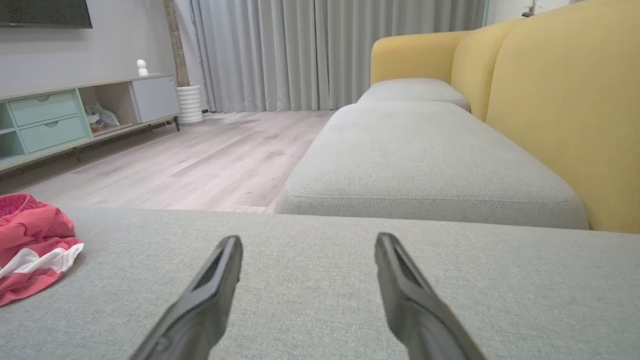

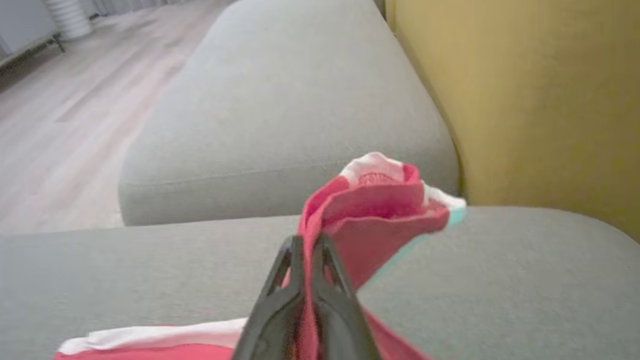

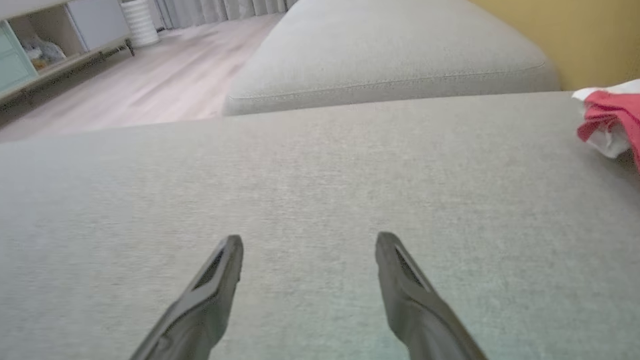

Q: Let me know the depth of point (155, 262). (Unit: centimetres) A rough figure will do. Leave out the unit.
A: 18
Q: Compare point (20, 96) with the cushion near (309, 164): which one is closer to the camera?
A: cushion near (309, 164)
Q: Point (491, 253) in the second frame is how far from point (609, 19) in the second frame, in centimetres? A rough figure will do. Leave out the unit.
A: 23
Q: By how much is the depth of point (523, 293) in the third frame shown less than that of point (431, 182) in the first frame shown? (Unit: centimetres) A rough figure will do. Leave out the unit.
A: 46
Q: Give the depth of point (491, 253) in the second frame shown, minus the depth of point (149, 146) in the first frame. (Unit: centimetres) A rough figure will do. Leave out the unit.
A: -222
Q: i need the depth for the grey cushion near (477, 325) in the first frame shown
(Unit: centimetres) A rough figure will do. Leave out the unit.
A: 23
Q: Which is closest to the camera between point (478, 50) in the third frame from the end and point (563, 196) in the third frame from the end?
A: point (563, 196) in the third frame from the end
